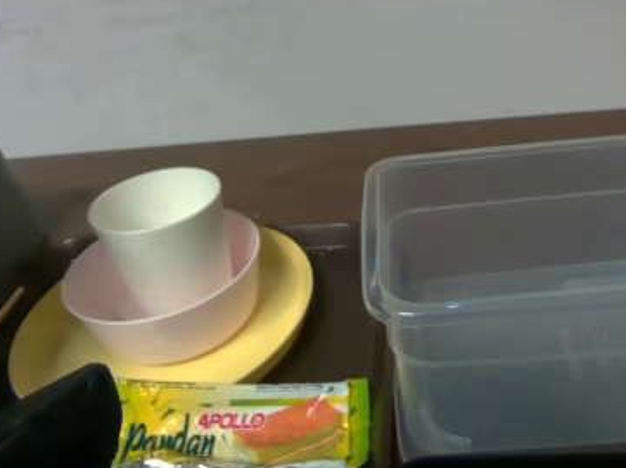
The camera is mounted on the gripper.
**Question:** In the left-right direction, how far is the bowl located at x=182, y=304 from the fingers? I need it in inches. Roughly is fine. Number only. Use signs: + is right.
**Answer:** -5

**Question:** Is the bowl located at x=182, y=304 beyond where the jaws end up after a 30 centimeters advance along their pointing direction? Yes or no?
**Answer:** no

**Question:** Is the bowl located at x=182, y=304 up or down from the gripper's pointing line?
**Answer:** down

